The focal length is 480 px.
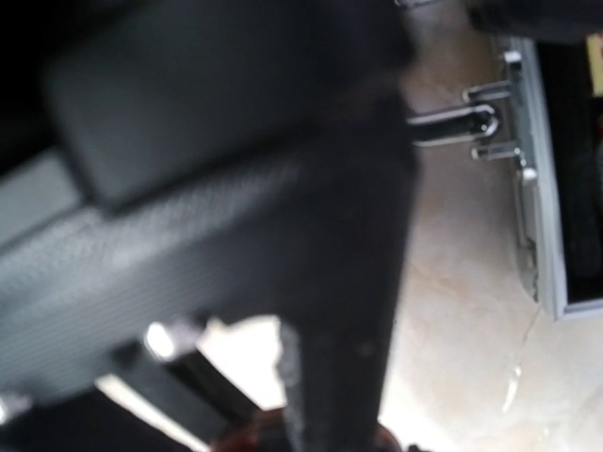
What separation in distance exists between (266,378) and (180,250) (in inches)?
5.70

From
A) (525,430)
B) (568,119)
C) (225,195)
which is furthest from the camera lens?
(525,430)

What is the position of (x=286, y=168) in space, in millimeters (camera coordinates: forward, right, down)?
(33, -1, -4)

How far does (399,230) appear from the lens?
37 mm

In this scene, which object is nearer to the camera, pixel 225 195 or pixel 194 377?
pixel 225 195

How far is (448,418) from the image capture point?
16.2cm

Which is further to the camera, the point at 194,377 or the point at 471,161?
the point at 471,161

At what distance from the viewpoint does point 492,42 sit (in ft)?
0.440

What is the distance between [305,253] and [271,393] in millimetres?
146

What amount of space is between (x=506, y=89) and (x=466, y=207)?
0.148 feet

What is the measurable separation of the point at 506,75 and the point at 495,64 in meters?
0.026

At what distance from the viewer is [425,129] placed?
0.422ft

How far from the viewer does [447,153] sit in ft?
0.476

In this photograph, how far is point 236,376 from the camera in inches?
6.75

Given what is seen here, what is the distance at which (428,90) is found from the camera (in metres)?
0.142

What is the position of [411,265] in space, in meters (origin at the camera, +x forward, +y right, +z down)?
(0.154, 0.037, 0.013)

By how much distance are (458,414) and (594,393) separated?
51 millimetres

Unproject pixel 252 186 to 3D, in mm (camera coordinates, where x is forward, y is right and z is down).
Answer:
(33, -3, -3)

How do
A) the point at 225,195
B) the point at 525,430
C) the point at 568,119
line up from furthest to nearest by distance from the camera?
the point at 525,430 > the point at 568,119 > the point at 225,195

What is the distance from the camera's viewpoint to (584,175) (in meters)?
0.110

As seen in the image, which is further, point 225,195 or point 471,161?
point 471,161

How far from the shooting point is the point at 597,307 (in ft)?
0.377
